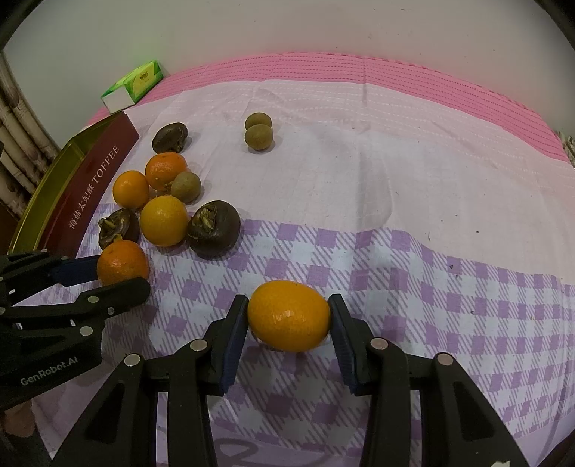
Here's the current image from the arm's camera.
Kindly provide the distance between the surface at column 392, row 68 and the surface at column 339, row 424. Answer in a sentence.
The straight-line distance between the surface at column 392, row 68 and the surface at column 339, row 424 is 46.2 centimeters.

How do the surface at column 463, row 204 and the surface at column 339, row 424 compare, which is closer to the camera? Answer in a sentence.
Looking at the surface at column 463, row 204 and the surface at column 339, row 424, what sits nearer the lens is the surface at column 339, row 424.

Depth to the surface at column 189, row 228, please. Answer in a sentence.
The photo places the surface at column 189, row 228 at a depth of 14.1 centimeters.

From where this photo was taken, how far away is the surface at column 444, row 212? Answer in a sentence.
The camera depth at the surface at column 444, row 212 is 14.5 centimeters.

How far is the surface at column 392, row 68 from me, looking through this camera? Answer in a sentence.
The z-distance from the camera to the surface at column 392, row 68 is 28.8 centimeters.

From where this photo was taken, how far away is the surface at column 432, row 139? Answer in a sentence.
Along the camera's viewing axis, the surface at column 432, row 139 is 18.8 centimeters out.

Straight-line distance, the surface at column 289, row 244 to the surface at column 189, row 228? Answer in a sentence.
The surface at column 289, row 244 and the surface at column 189, row 228 are 6.6 centimeters apart.

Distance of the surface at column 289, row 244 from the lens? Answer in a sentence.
The estimated depth of the surface at column 289, row 244 from the camera is 14.8 centimeters.

